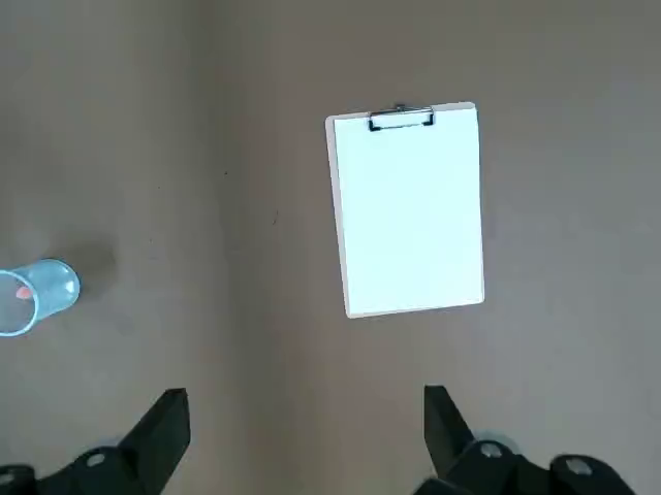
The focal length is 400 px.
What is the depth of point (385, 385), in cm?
64.9
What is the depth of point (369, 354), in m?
0.641
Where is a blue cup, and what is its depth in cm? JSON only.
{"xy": [33, 296], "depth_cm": 51.4}
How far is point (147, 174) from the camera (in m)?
0.589
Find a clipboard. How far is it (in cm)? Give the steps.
Position in the image: (406, 208)
Edge pixels: (400, 106), (421, 309)
Size in pixels = √((421 - 400)² + (309 - 106)²) = 204 px
True size ≈ 31.1 cm
Distance from the camera = focal length × true size / size in pixels = 400 × 31.1 / 204 = 61.0 cm
